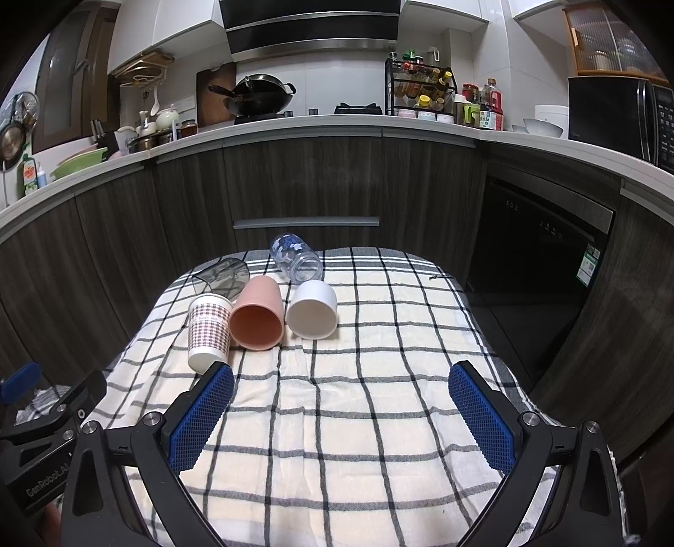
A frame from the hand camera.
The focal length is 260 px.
Query: Would you mind estimating how wide the white cup @ (312, 318) is in centimetres? Reply in plain English.
Result: Maybe 6.4 cm.
Query: When you look at this picture and think about how far things are from the camera, which would you say is nearer, the checked cloth @ (342, 439) or the pink cup @ (256, 322)? Reply in plain English.
Result: The checked cloth is closer to the camera.
